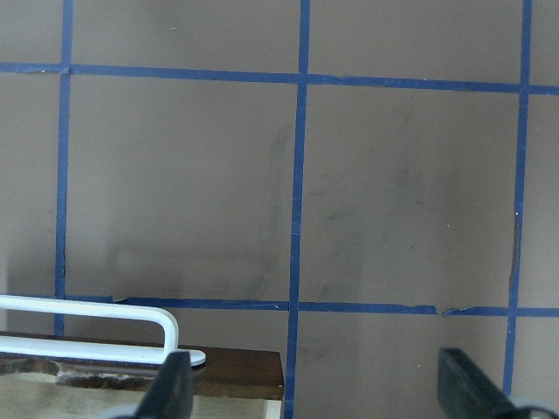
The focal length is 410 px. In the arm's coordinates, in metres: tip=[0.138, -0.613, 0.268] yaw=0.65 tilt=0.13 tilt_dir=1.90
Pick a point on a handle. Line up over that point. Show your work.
Handle: at (20, 345)
Where the gripper would land: (284, 270)
Error right in the picture ≈ -0.182 m
Error up in the picture ≈ -0.025 m
Picture right, in the arm's axes = (cos(yaw), sin(yaw)) = (cos(0.65), sin(0.65)) = (0.796, 0.605)
Picture up, in the arm's axes = (-sin(yaw), cos(yaw)) = (-0.605, 0.796)
Move = error right · picture right + error up · picture up = -0.182 · (0.796, 0.605) + (-0.025) · (-0.605, 0.796) = (-0.130, -0.130) m
Goal = tip + move = (0.138, -0.613) + (-0.130, -0.130) = (0.008, -0.743) m
Distance to move = √((-0.130)² + (-0.130)²) = 0.184 m
Lined up already (within 0.02 m)? 0.184 ≥ 0.02, so no
